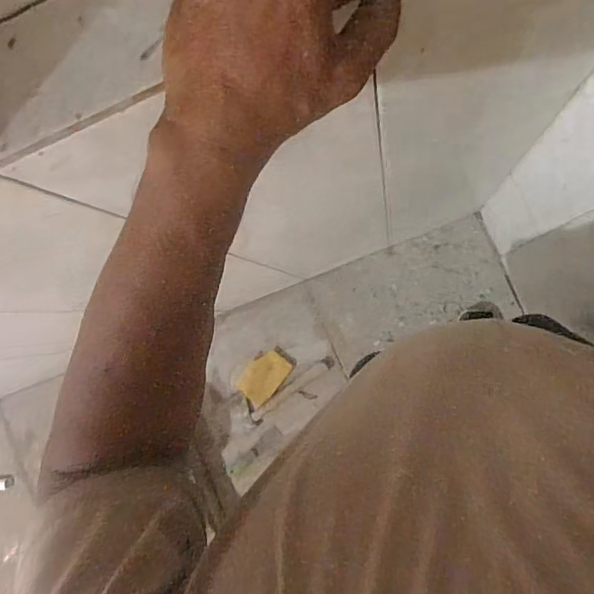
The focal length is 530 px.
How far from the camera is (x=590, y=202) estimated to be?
72.7cm

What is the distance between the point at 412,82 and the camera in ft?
3.81

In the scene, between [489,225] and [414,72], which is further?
[489,225]

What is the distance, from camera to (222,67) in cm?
26.1

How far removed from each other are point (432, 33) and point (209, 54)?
3.198 feet

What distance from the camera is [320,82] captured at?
266 millimetres

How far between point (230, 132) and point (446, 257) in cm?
114.4

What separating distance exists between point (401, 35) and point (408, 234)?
45.7 centimetres

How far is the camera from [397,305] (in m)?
1.38

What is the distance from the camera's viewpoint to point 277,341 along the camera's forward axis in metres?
1.43

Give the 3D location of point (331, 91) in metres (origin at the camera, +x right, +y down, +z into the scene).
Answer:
(0.018, -0.105, 0.272)

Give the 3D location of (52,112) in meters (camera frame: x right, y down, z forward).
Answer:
(-0.145, -0.109, 0.315)

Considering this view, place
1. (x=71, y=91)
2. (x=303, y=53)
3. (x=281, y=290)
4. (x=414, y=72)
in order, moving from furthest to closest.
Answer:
(x=281, y=290)
(x=414, y=72)
(x=71, y=91)
(x=303, y=53)

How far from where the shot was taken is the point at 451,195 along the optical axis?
1271 millimetres

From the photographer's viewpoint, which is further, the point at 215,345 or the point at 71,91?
the point at 215,345

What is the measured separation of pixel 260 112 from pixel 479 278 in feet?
3.84

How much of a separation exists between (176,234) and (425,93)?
40.45 inches

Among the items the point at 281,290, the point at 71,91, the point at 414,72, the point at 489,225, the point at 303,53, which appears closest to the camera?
the point at 303,53

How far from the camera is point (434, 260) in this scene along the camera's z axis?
135.6 centimetres

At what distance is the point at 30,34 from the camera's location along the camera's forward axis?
0.31 meters

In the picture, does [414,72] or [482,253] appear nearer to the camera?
[414,72]

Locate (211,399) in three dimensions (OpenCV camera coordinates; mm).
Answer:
(-231, 277, 1441)

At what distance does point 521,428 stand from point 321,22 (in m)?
0.30
